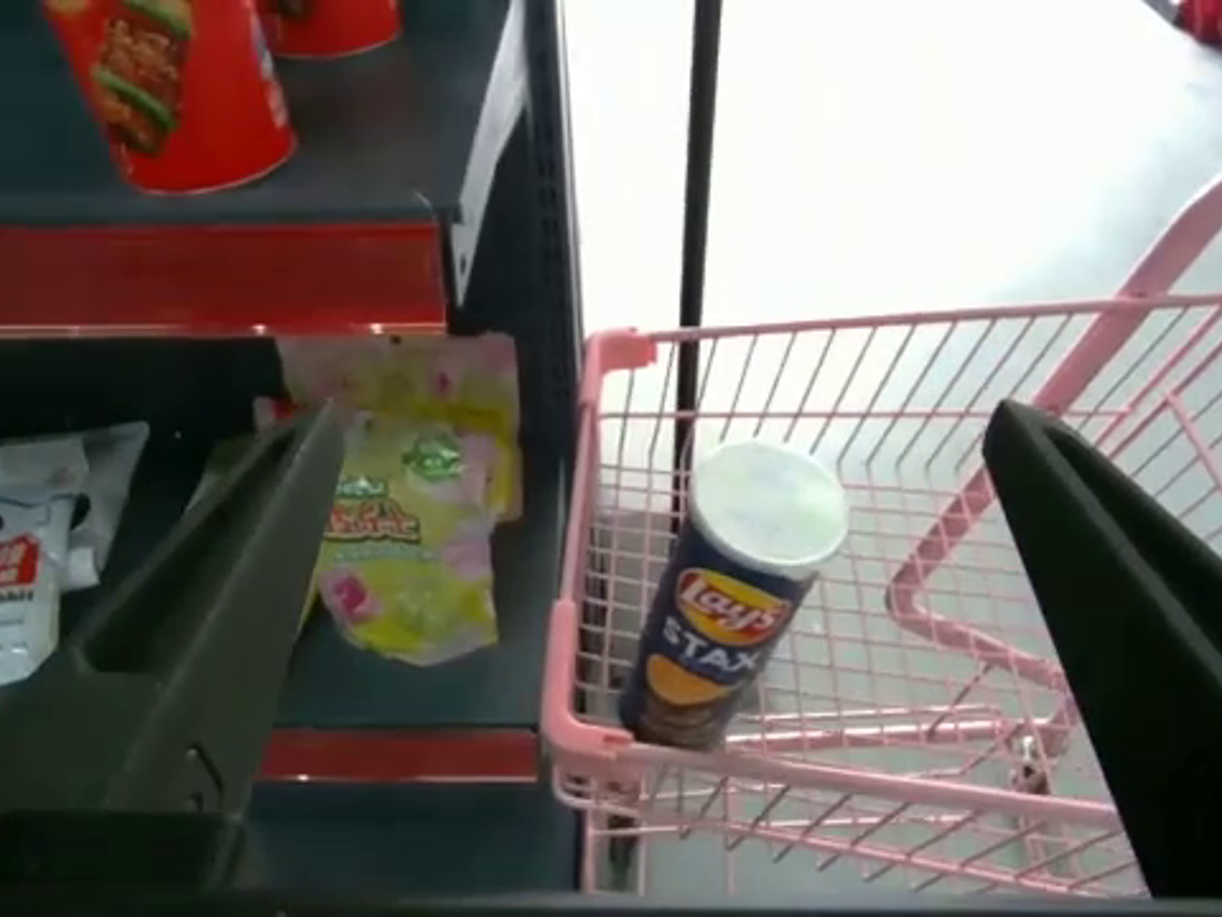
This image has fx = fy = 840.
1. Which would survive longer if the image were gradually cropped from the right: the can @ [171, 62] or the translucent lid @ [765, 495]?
The can
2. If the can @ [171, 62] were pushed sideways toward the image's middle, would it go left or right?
Right
